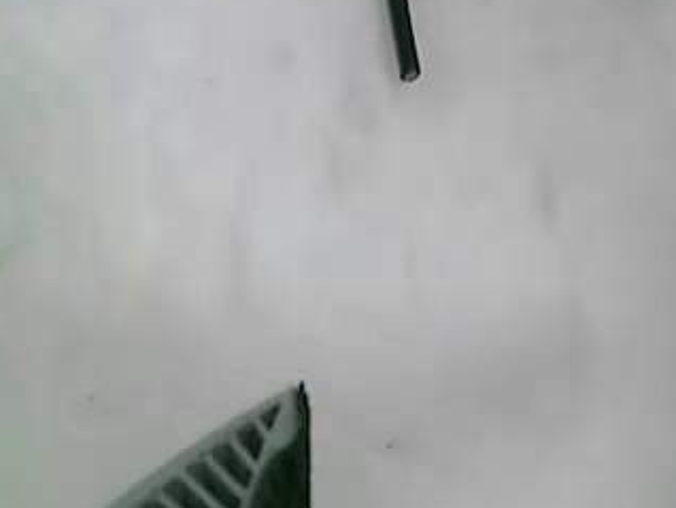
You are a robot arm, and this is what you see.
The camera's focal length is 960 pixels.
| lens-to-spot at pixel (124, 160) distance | 181 mm. |
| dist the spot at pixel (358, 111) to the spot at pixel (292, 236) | 25 mm. |
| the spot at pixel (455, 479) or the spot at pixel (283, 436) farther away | The spot at pixel (455, 479). |
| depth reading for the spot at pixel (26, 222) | 185 mm. |
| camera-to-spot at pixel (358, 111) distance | 170 mm. |
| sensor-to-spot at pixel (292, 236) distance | 171 mm. |
